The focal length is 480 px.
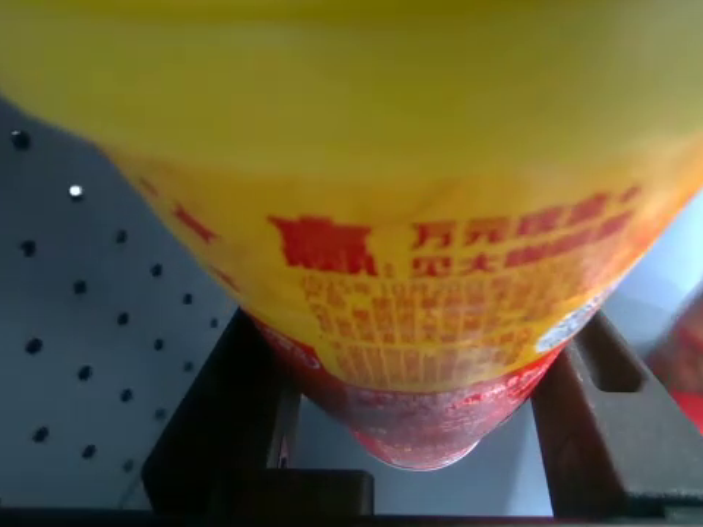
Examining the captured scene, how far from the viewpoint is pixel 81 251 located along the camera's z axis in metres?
0.177

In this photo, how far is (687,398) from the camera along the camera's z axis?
20.6 centimetres

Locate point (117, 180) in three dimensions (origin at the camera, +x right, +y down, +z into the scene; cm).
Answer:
(-8.7, -3.1, 18.4)

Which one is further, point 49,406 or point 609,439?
point 49,406

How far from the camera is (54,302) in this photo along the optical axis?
6.76 inches

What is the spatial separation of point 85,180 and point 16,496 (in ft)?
0.376

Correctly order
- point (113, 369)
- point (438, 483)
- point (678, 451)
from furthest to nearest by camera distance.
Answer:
1. point (438, 483)
2. point (113, 369)
3. point (678, 451)

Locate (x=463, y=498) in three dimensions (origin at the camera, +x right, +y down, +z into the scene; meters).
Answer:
(0.056, 0.117, 0.234)

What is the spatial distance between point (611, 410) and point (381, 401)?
0.116 feet

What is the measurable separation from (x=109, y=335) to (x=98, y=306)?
0.046ft

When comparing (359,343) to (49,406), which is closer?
(359,343)

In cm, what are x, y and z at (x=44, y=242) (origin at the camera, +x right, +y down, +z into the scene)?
(-10.3, -0.7, 16.5)

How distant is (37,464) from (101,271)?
0.241 ft

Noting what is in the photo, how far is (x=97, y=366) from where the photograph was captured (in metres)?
0.192

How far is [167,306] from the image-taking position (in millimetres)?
217

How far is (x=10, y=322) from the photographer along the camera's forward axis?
160 mm

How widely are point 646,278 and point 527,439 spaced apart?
0.124 meters

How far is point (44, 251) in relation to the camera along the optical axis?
16.5 centimetres

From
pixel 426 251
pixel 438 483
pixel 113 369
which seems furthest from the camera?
pixel 438 483

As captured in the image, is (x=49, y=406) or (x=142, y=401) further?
(x=142, y=401)

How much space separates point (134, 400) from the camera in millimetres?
210

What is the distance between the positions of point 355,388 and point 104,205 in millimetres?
148

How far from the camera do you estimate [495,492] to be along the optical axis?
0.233m
